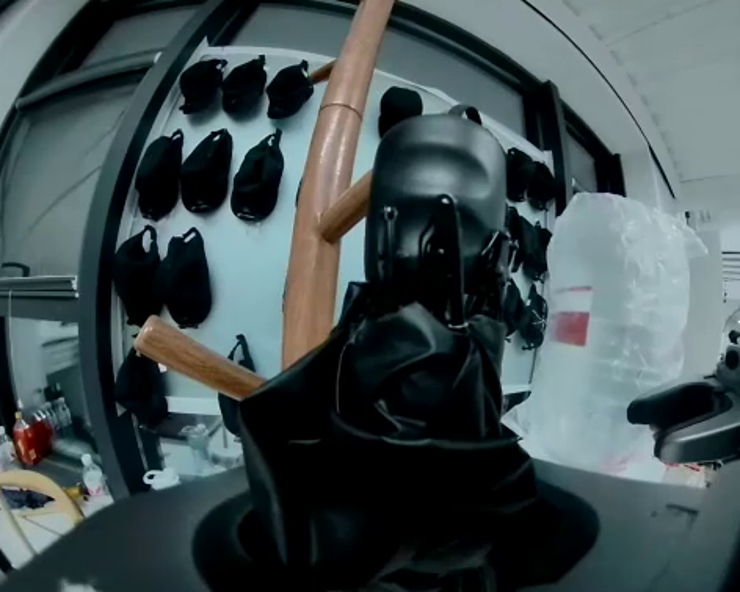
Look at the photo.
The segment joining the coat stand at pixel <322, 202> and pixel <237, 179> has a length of 63.5 cm.
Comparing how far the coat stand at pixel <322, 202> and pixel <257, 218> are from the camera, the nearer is the coat stand at pixel <322, 202>.
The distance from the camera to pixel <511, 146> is 92.4 cm.
